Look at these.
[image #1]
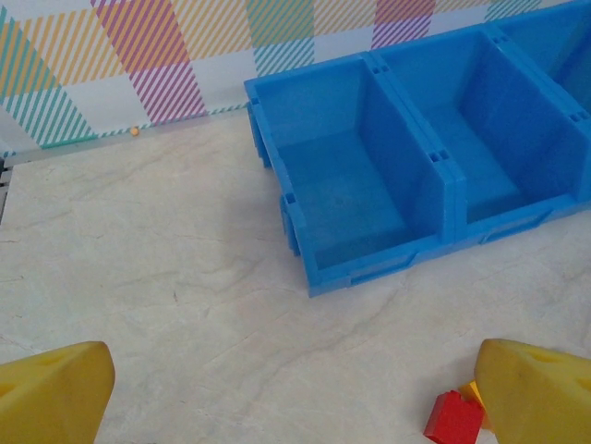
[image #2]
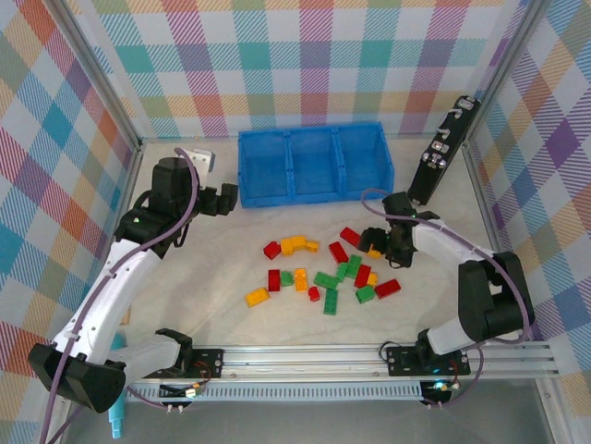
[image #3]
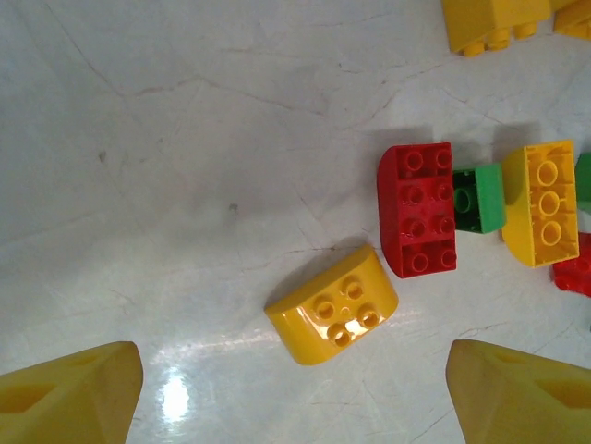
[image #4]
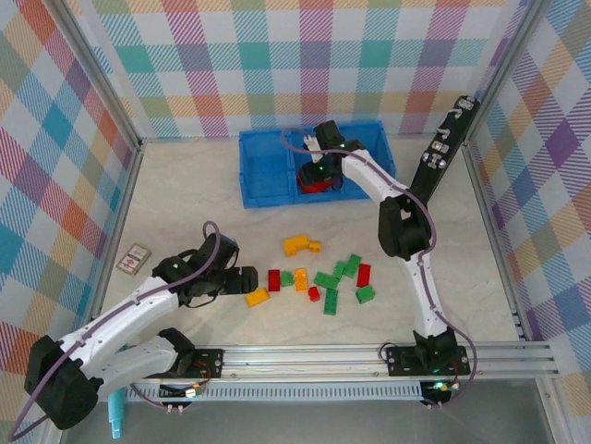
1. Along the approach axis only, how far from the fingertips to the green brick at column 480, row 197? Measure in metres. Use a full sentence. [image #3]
The along-axis distance from the fingertips to the green brick at column 480, row 197 works out to 0.088m.
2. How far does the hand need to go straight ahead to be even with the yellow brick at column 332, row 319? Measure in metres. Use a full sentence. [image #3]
Ignoring sideways offset, the yellow brick at column 332, row 319 is ahead of the fingertips along the gripper's pointing direction by 0.063m.
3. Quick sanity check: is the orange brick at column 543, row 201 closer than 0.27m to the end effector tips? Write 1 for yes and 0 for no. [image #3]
1
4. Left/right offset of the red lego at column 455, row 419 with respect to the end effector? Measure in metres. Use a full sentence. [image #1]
The left/right gap between the gripper fingers and the red lego at column 455, row 419 measures 0.140m right.
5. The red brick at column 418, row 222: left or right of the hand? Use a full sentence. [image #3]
For alignment with the red brick at column 418, row 222, the direction of travel is right.
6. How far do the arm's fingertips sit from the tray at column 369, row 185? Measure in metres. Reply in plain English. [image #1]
Distance from the fingertips to the tray at column 369, row 185: 0.389m.
